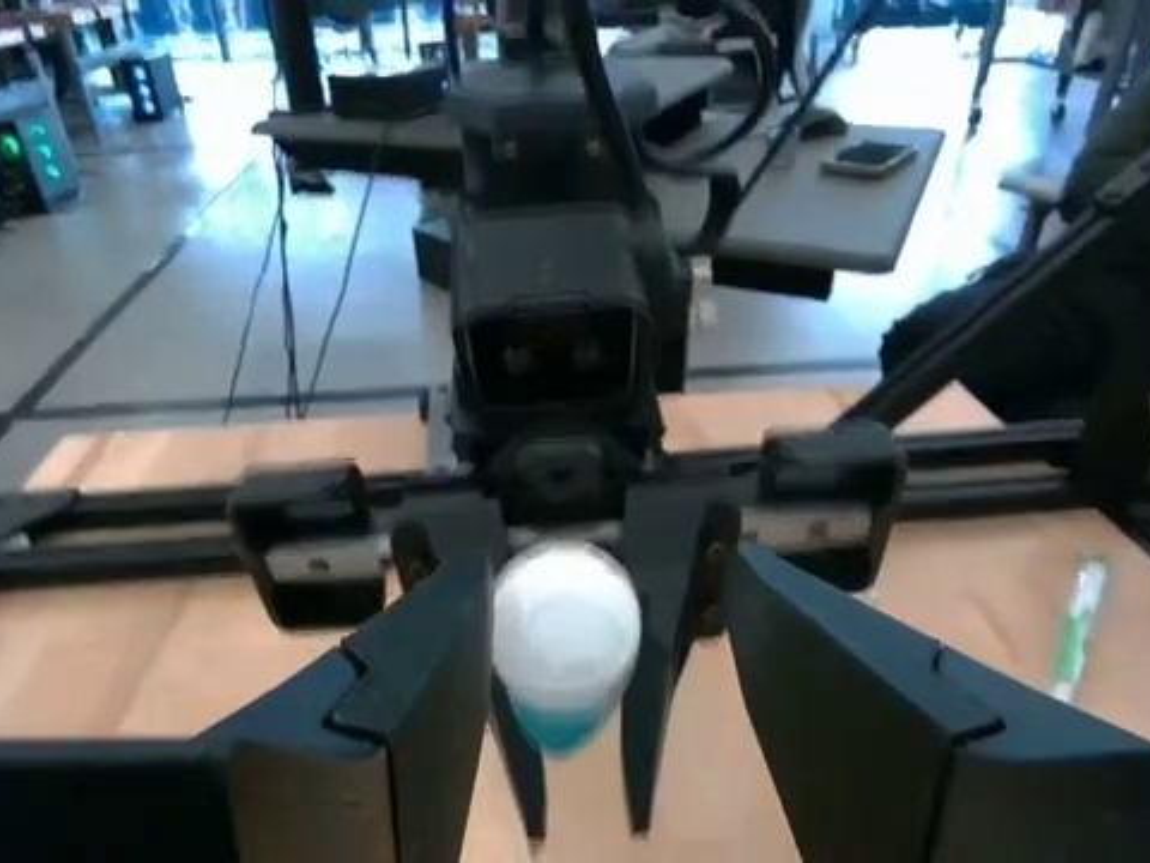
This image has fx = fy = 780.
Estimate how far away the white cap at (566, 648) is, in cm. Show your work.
True size: about 2.5 cm
Edge pixels: (566, 542), (566, 713)
Size in the image = 713 - 542 = 171 px
Distance = focal length * true size / size in the image = 780 * 2.5 / 171 = 11.4 cm
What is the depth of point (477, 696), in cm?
9.4
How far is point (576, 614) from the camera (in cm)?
11.4
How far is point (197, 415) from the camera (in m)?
2.233
